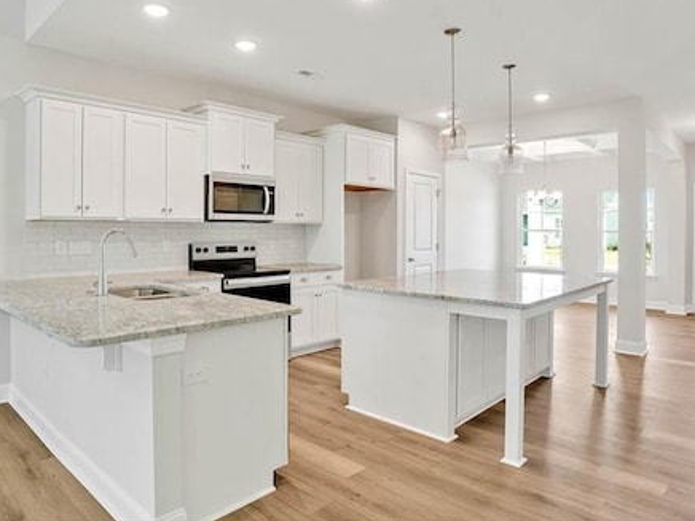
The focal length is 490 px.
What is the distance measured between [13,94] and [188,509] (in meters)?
3.19

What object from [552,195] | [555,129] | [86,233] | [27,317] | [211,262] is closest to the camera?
[27,317]

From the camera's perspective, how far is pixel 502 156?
3603mm

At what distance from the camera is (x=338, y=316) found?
5213 millimetres

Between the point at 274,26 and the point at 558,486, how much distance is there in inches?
126

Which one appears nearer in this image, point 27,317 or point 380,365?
point 27,317

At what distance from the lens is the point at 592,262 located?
8.57 metres

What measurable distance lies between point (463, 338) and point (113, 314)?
200cm

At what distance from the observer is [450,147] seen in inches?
128

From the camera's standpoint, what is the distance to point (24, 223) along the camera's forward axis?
3645mm

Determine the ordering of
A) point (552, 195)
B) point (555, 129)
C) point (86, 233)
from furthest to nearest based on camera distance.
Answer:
point (552, 195), point (555, 129), point (86, 233)

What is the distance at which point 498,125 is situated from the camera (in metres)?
5.95

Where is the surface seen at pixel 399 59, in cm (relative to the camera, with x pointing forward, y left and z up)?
(387, -41, 161)

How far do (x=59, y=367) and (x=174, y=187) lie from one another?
178 centimetres

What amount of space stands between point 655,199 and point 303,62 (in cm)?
674

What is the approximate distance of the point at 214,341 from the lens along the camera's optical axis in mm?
2141

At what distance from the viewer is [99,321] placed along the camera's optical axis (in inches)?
77.7

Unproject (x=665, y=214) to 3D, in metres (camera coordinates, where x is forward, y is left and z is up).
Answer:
(7.82, -5.09, 0.75)

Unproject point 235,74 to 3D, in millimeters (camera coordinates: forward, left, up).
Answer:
(4266, 984, 1638)

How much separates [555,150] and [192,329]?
7.69m

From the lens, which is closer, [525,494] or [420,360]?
[525,494]

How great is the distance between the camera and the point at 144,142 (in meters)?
3.88

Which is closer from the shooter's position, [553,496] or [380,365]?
[553,496]
